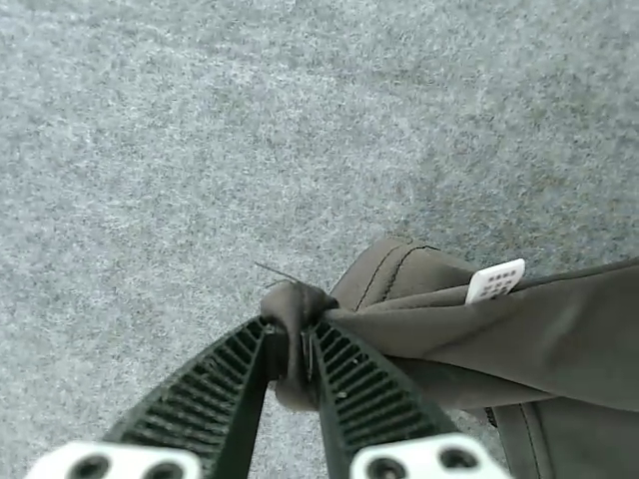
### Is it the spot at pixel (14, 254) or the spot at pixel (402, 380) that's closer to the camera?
the spot at pixel (402, 380)

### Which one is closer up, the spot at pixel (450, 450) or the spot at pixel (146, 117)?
the spot at pixel (450, 450)

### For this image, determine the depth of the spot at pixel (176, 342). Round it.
22 cm

